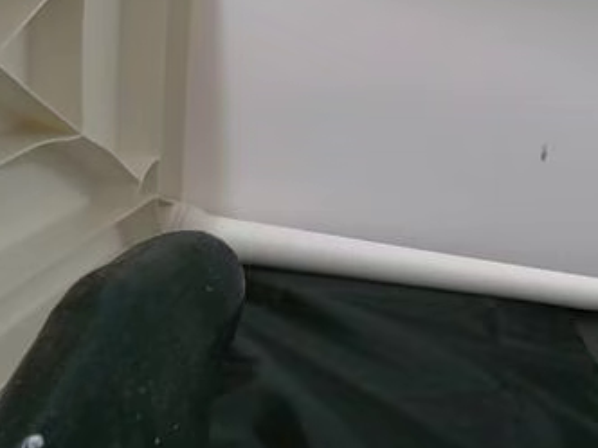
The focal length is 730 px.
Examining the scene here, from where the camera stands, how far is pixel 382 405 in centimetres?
42.7

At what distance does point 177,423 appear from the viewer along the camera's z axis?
0.08 meters

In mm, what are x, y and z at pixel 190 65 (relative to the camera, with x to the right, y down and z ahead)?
(-78, -115, 528)

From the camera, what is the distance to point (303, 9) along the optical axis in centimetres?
52.6

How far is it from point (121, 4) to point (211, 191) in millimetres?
159

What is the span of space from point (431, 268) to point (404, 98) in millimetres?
135

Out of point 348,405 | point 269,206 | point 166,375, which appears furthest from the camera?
point 269,206

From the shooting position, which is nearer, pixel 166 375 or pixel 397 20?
pixel 166 375

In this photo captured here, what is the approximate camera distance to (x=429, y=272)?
0.57 m

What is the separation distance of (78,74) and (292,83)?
193 mm

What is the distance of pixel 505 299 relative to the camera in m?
0.57

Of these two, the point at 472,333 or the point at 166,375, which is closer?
the point at 166,375

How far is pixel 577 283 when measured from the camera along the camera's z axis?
56.0 cm

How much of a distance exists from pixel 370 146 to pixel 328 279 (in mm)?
109

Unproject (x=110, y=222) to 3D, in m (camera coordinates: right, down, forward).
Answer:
(-0.117, -0.002, 0.470)

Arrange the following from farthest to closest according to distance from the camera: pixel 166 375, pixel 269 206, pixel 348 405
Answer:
pixel 269 206, pixel 348 405, pixel 166 375

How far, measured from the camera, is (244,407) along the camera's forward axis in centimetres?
39.3

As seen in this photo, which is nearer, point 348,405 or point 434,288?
point 348,405

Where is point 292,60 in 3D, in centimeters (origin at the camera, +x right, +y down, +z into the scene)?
(-0.4, -12.2, 53.7)

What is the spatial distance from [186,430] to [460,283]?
0.51 meters

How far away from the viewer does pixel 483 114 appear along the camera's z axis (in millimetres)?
538

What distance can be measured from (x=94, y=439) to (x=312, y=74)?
491mm

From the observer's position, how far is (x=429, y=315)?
53.9 cm
